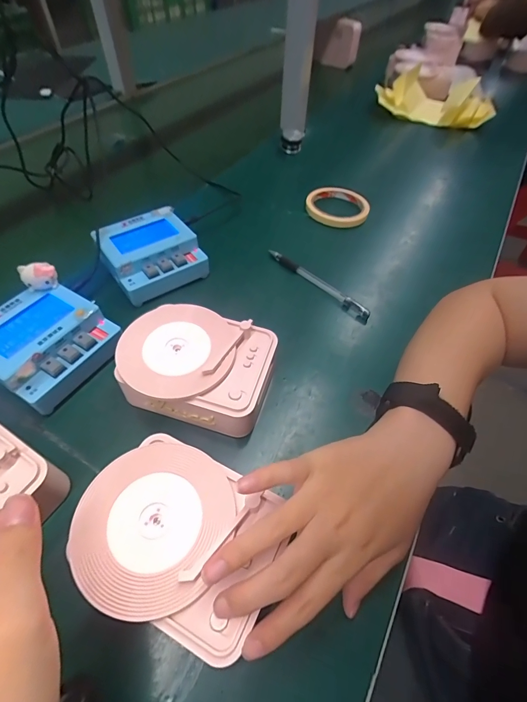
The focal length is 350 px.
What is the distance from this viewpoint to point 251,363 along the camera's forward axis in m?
0.307

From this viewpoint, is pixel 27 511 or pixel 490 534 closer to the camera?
pixel 27 511

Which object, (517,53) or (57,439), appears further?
(517,53)

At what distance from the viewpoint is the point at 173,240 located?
0.406m

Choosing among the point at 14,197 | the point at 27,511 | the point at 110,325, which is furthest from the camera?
the point at 14,197

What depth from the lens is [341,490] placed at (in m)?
0.212

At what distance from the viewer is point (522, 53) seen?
104.1 cm

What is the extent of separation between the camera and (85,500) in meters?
0.224

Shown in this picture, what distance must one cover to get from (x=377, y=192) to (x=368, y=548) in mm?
949

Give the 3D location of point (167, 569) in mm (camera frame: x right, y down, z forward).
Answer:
(-57, 131, 206)

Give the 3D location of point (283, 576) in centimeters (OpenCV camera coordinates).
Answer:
(1.1, 12.1, 18.5)

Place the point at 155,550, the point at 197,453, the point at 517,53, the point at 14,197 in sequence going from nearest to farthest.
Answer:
the point at 155,550, the point at 197,453, the point at 14,197, the point at 517,53

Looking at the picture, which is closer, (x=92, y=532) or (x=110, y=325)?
(x=92, y=532)

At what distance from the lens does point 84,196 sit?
20.92 inches

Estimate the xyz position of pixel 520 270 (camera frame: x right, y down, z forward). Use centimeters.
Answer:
(104.7, -32.8, 140.7)

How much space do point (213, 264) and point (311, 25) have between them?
1.288ft

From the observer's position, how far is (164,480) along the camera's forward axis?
23.8 cm

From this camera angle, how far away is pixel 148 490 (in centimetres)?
23.3

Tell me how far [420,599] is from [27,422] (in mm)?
414

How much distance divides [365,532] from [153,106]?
1.004 metres

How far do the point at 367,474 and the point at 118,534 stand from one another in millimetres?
160

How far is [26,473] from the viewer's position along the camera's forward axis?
24.1 centimetres

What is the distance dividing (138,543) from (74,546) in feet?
0.123
